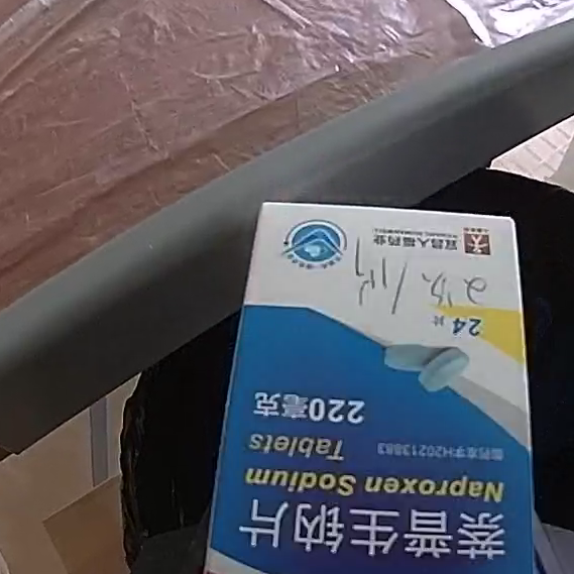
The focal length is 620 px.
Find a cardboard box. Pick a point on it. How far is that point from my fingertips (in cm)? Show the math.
Where the fingertips would meet: pixel (363, 497), depth ≈ 13.1 cm
Cardboard box: pixel (374, 504), depth ≈ 7.4 cm
Ahead = object depth - fingertip depth = 7.4 - 13.1 = -5.7 cm
Right of the fingertips ≈ 0.2 cm
Down from the fingertips ≈ -1.4 cm
Straight-line distance = √(ahead² + right² + down²) = √((-5.7)² + 0.2² + (-1.4)²) = 5.9 cm
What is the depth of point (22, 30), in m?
0.155
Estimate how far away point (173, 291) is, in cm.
11.4
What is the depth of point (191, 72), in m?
0.148
